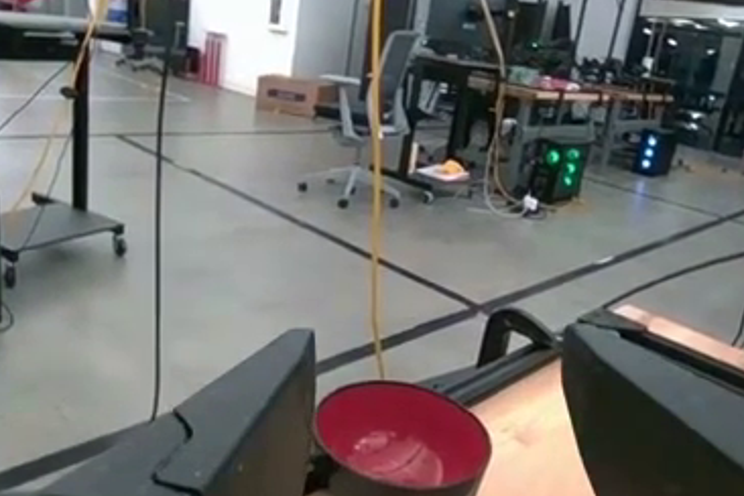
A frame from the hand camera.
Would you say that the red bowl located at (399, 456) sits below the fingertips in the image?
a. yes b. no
a
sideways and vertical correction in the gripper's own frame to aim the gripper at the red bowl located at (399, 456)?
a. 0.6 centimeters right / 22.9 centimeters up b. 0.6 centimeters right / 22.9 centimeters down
b
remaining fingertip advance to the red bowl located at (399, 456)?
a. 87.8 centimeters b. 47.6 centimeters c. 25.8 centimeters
c
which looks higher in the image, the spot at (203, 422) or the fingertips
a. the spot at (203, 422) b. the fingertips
b
